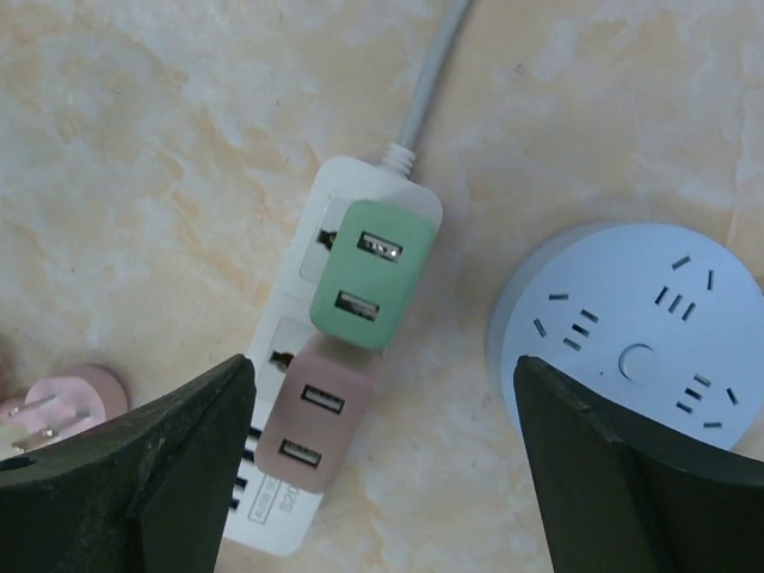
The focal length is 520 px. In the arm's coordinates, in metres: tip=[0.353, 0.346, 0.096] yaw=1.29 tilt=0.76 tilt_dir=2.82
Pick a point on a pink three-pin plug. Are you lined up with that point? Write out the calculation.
Pink three-pin plug: at (75, 399)
Going straight down, the gripper lands at: (387, 353)
Error right in the image ≈ -0.126 m
Error up in the image ≈ -0.032 m
Image right, in the arm's axes = (cos(yaw), sin(yaw)) = (cos(1.29), sin(1.29)) = (0.277, 0.961)
Image up, in the arm's axes = (-sin(yaw), cos(yaw)) = (-0.961, 0.277)
Move = error right * image right + error up * image up = -0.126 * (0.277, 0.961) + (-0.032) * (-0.961, 0.277) = (-0.004, -0.130) m
New position = tip + move = (0.353, 0.346) + (-0.004, -0.130) = (0.349, 0.216) m
Length of the move = sqrt((-0.004)^2 + (-0.130)^2) = 0.130 m
Lined up (within 0.02 m)? 0.130 >= 0.02, so no
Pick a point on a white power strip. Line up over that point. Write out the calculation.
White power strip: at (272, 510)
Going straight down, the gripper lands at: (387, 353)
Error right in the image ≈ -0.044 m
Error up in the image ≈ -0.073 m
Image right, in the arm's axes = (cos(yaw), sin(yaw)) = (cos(1.29), sin(1.29)) = (0.277, 0.961)
Image up, in the arm's axes = (-sin(yaw), cos(yaw)) = (-0.961, 0.277)
Move = error right * image right + error up * image up = -0.044 * (0.277, 0.961) + (-0.073) * (-0.961, 0.277) = (0.058, -0.063) m
New position = tip + move = (0.353, 0.346) + (0.058, -0.063) = (0.411, 0.283) m
Length of the move = sqrt(0.058^2 + (-0.063)^2) = 0.086 m
Lined up already (within 0.02 m)? 0.086 >= 0.02, so no
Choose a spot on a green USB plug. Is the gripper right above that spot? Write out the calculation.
Green USB plug: at (384, 238)
Going straight down, the gripper lands at: (387, 353)
Error right in the image ≈ -0.001 m
Error up in the image ≈ 0.035 m
Image right, in the arm's axes = (cos(yaw), sin(yaw)) = (cos(1.29), sin(1.29)) = (0.277, 0.961)
Image up, in the arm's axes = (-sin(yaw), cos(yaw)) = (-0.961, 0.277)
Move = error right * image right + error up * image up = -0.001 * (0.277, 0.961) + 0.035 * (-0.961, 0.277) = (-0.034, 0.009) m
New position = tip + move = (0.353, 0.346) + (-0.034, 0.009) = (0.319, 0.355) m
Length of the move = sqrt((-0.034)^2 + 0.009^2) = 0.035 m
Lined up (within 0.02 m)? 0.035 >= 0.02, so no
